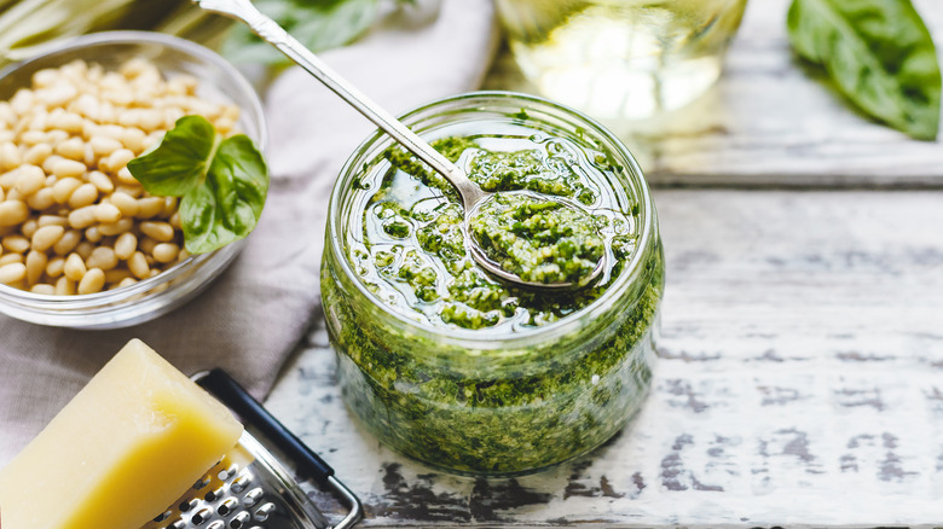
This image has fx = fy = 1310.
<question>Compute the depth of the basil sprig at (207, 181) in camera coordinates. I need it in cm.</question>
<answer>around 34.6 centimeters</answer>
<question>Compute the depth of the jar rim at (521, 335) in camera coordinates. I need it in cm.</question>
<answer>around 29.9 centimeters</answer>
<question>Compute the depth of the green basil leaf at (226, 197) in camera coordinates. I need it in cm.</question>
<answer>around 34.5 centimeters</answer>
